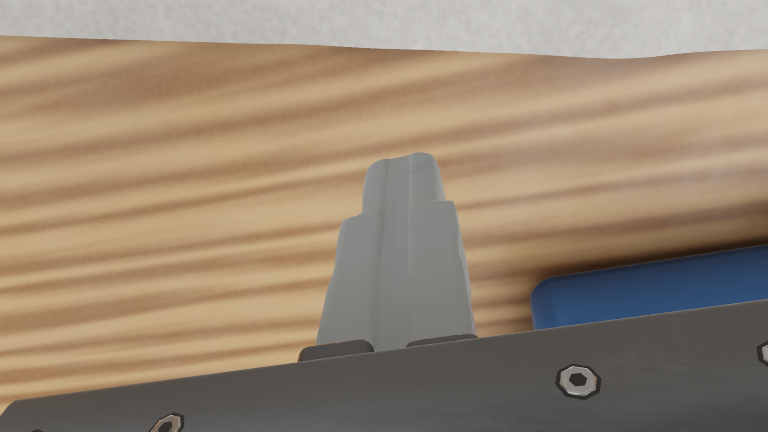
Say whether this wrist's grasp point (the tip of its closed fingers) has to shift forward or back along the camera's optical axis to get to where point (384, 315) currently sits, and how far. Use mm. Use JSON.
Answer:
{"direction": "back", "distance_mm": 60}

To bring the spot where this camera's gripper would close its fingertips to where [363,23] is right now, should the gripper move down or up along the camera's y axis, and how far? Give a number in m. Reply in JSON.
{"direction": "up", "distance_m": 0.050}

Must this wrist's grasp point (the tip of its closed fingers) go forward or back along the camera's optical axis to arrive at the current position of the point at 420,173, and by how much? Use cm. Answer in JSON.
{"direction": "back", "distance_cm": 1.9}

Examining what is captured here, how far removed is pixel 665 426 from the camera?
5.0 cm

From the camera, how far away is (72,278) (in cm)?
22.9

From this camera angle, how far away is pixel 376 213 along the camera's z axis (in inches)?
4.77

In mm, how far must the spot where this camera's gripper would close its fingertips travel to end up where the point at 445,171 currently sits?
43

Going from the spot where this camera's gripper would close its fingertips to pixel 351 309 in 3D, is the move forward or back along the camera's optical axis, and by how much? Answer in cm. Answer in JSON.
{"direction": "back", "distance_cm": 5.8}

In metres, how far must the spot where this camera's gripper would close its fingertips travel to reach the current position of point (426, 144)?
0.039

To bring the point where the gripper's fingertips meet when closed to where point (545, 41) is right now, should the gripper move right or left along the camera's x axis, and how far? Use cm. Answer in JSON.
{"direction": "right", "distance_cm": 4.3}

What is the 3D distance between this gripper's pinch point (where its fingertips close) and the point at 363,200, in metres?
0.024

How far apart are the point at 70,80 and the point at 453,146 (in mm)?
137

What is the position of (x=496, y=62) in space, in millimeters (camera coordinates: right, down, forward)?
(37, -51, 169)

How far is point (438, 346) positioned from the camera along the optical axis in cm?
6.6

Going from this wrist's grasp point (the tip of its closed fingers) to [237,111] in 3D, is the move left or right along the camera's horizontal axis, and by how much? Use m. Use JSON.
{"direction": "left", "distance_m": 0.059}

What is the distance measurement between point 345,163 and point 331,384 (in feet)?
0.440

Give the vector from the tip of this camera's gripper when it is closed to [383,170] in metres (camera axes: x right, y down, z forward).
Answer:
(-0.007, -0.003, -0.012)

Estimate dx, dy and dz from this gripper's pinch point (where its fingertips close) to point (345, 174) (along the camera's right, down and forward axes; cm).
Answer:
(-2.1, -0.7, 4.2)

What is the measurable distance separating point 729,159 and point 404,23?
12.7 centimetres

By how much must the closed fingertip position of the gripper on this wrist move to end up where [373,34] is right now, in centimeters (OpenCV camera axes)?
(-1.0, -4.7, 0.6)
